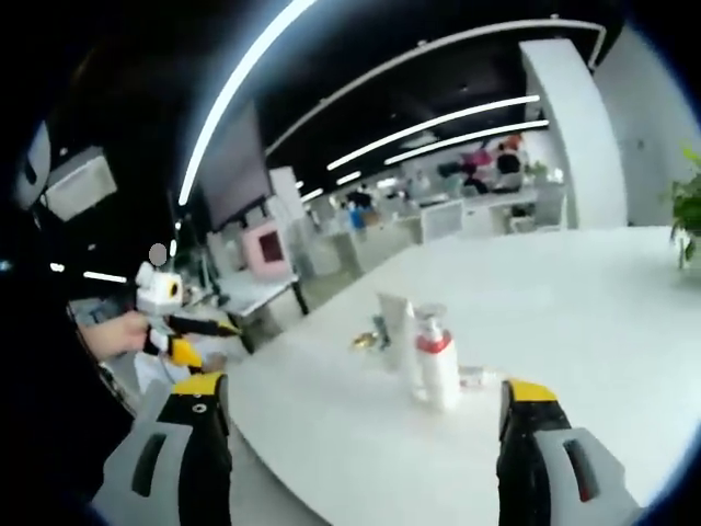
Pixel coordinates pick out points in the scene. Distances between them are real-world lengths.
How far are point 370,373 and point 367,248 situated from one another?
284.2cm

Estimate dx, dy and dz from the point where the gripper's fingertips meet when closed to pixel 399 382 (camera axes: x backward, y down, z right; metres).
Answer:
(-0.253, 0.137, 0.049)

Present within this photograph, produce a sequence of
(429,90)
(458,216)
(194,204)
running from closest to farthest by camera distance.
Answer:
(458,216) → (429,90) → (194,204)

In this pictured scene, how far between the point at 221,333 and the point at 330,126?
4.248 m

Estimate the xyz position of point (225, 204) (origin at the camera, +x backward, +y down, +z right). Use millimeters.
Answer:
(-817, -296, -588)

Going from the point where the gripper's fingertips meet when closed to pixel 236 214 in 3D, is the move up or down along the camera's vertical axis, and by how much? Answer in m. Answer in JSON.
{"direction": "up", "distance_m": 0.290}

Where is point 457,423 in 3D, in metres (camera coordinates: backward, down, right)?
(-0.258, 0.207, 0.128)

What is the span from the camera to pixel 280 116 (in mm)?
2754

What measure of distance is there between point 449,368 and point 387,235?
274.6 cm

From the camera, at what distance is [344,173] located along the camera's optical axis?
190.58 inches

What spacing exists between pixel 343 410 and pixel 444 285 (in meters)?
0.488

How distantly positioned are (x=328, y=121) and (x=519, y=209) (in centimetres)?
325.7

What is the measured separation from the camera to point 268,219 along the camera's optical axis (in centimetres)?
81.3

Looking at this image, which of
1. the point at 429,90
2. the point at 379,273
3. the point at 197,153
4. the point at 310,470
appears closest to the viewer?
the point at 310,470

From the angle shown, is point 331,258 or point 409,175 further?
point 409,175

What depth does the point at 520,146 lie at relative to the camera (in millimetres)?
3490

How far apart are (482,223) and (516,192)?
93.8 cm

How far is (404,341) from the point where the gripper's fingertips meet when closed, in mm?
171

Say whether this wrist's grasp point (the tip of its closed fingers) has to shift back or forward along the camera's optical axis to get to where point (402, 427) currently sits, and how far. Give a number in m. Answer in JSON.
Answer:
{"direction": "forward", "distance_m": 0.157}

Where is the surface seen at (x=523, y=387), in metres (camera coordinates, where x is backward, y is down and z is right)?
(-0.079, 0.051, 0.072)

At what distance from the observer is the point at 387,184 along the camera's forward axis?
468.9cm

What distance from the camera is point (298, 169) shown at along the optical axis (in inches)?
192.76

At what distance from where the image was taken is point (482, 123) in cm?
354.1

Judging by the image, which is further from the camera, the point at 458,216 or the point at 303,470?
the point at 458,216

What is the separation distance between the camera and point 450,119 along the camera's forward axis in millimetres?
3697

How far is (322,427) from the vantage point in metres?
0.322

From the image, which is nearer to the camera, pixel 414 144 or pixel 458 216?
pixel 458 216
